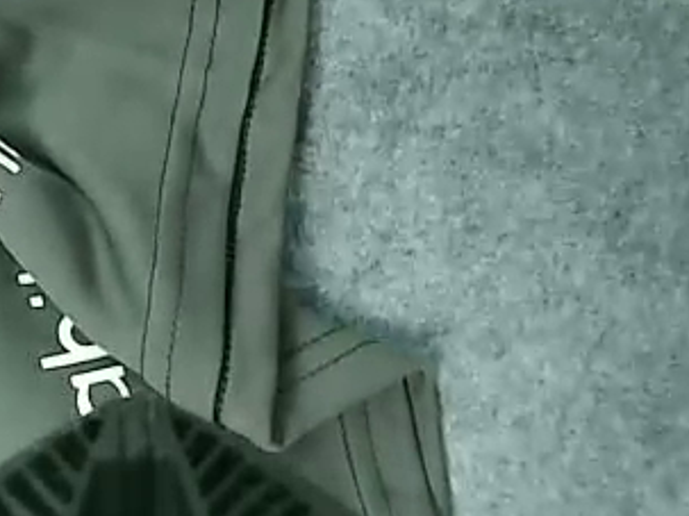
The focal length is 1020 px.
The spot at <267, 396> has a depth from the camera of 9 inches.
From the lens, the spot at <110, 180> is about 9 inches away.
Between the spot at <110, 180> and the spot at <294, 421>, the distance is 3 inches.
